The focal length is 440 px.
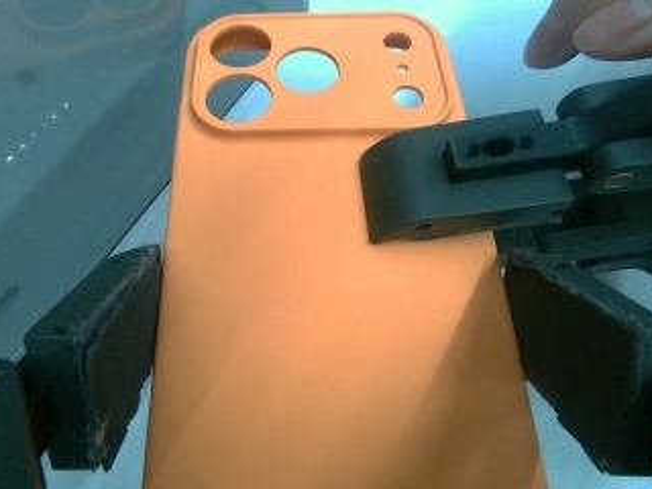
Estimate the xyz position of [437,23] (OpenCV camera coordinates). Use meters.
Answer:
(0.054, -0.109, 0.222)

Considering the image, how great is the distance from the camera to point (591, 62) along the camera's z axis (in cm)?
22.3

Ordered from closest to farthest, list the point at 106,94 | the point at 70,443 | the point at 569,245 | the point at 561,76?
the point at 70,443 → the point at 569,245 → the point at 106,94 → the point at 561,76

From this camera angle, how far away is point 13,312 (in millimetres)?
143

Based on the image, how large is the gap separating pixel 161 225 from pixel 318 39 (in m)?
0.09

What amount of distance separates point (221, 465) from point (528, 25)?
24.5 cm

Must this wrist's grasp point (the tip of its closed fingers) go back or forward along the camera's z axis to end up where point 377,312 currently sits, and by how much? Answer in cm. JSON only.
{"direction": "back", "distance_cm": 3.0}

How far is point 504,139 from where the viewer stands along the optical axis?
0.260 ft

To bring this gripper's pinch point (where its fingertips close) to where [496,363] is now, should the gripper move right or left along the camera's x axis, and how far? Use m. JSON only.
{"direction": "right", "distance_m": 0.030}

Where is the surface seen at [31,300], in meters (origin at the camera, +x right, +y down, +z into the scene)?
(-0.102, 0.019, 0.145)

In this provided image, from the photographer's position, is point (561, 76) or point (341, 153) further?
point (561, 76)

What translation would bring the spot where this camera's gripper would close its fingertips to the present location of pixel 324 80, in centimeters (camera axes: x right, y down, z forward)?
(-0.2, -8.2, 8.6)

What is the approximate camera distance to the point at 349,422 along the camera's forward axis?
76 millimetres

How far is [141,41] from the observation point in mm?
194

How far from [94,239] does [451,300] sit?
0.427 feet

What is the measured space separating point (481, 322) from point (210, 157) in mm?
64

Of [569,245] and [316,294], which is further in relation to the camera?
[569,245]

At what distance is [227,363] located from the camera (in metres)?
0.08

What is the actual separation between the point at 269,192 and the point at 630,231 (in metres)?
0.09

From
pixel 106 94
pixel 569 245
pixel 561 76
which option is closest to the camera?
pixel 569 245

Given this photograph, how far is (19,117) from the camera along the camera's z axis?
17.2 cm

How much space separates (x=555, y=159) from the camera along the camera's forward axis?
0.251 feet

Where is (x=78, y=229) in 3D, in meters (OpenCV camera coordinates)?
(-0.092, -0.006, 0.157)

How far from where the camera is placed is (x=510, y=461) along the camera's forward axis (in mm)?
77

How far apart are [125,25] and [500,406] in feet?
0.70

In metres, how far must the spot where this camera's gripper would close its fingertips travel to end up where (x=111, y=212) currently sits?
0.10
